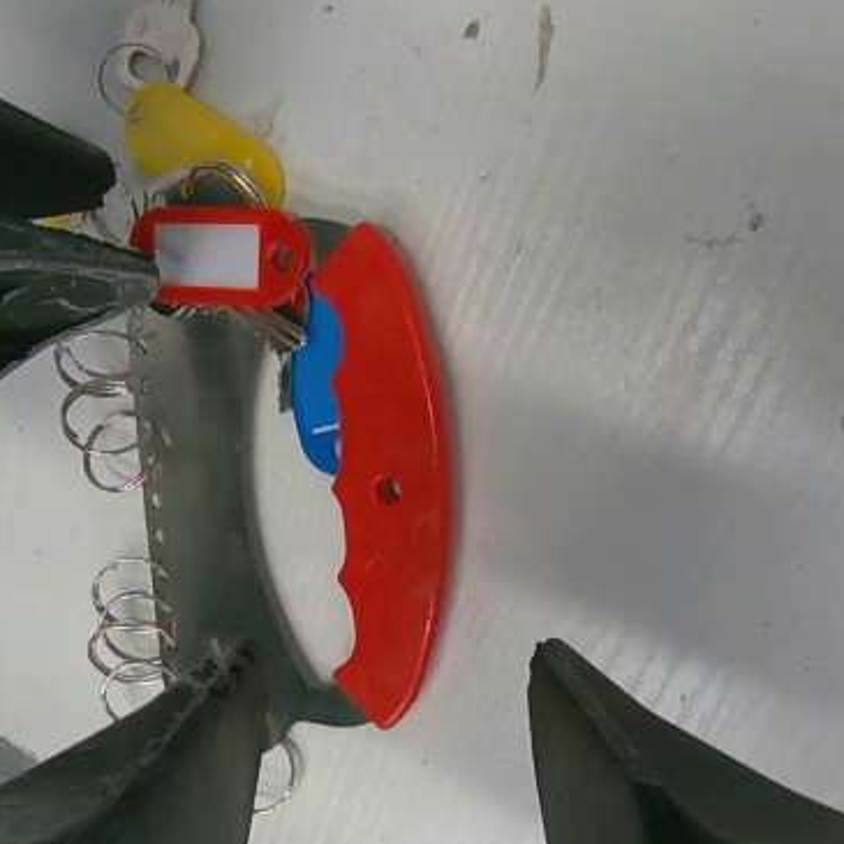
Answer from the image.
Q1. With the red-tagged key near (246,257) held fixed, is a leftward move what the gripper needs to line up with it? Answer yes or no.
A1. Yes.

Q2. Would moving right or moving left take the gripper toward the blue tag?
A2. Left.

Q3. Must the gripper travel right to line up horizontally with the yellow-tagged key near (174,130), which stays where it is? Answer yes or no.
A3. No.

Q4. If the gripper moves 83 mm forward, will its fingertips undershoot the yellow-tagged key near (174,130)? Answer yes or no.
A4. Yes.

